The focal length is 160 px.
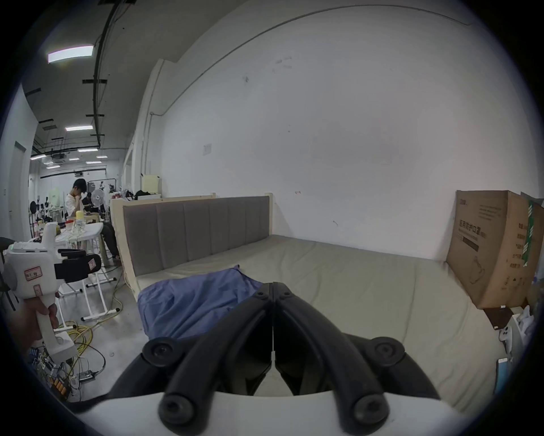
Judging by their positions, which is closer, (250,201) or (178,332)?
(178,332)

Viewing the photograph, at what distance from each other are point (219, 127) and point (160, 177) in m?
2.465

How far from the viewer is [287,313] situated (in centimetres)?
7.4

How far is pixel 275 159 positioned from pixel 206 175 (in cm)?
111.4

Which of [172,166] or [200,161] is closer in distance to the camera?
[200,161]

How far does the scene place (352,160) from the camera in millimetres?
1023

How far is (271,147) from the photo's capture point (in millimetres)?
1407

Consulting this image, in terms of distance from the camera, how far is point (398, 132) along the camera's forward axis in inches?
30.67

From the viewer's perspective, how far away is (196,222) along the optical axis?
0.861 meters

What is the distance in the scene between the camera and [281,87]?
1.243 m

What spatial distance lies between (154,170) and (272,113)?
361.9 cm

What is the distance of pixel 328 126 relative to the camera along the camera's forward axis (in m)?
1.080

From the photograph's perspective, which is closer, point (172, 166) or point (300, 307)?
point (300, 307)

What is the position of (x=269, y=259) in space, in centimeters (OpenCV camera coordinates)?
(-1.6, 23.8, 91.3)

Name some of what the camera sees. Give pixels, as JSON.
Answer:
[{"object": "person", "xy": [77, 201]}, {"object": "box", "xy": [488, 247]}, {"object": "table", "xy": [86, 232]}]

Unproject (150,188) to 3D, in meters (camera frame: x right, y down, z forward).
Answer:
(-2.871, -0.693, 3.058)

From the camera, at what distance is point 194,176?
2.231 meters

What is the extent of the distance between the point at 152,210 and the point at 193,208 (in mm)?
236
